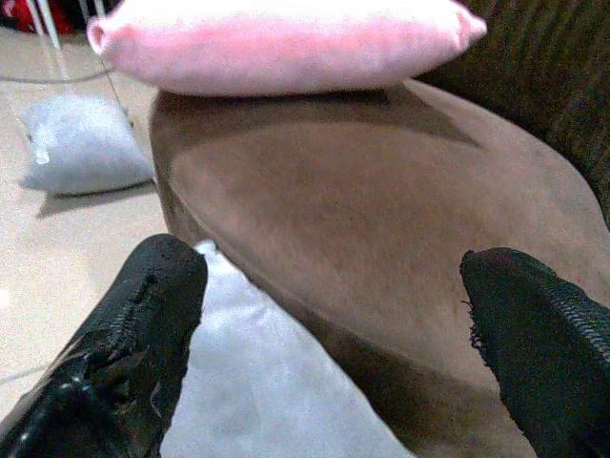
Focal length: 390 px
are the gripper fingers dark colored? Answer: yes, they're black
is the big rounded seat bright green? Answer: no, it's brown
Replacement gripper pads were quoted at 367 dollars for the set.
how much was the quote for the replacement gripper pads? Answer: 367 dollars
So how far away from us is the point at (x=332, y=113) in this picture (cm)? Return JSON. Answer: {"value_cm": 45.7}
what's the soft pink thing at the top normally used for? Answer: resting or cushioning your head or back
